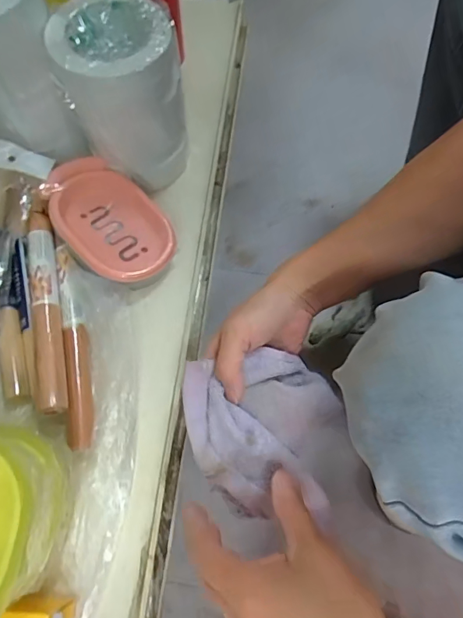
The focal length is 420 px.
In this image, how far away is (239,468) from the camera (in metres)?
0.321

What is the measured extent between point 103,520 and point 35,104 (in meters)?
0.397

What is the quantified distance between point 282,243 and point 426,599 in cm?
48.8

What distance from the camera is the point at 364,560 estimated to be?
493 millimetres

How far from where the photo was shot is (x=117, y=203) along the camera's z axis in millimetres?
478

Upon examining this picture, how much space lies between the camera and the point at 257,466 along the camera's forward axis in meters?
0.324

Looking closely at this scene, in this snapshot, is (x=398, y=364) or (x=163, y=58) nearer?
(x=398, y=364)

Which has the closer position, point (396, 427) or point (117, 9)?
point (396, 427)

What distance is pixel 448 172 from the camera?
1.047 ft

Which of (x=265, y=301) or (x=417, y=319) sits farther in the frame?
(x=265, y=301)

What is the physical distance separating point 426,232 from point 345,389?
16.5 centimetres

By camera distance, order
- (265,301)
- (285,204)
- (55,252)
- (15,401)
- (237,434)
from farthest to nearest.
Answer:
(285,204), (55,252), (15,401), (265,301), (237,434)

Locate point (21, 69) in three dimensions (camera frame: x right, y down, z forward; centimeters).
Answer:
(-18.8, -21.5, 37.2)

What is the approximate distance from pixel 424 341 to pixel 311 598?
0.480 feet

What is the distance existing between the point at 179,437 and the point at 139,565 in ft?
0.380

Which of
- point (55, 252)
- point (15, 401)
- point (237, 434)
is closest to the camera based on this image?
point (237, 434)

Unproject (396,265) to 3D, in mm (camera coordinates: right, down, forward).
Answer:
(137, -36, 356)

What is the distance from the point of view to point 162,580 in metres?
0.386

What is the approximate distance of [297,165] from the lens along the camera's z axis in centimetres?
72.3

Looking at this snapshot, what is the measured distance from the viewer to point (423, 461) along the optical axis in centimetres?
20.4

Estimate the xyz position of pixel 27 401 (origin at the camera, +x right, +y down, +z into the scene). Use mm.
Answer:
(-195, 89, 400)

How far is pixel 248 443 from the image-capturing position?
317 millimetres

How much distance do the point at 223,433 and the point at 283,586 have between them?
109 millimetres
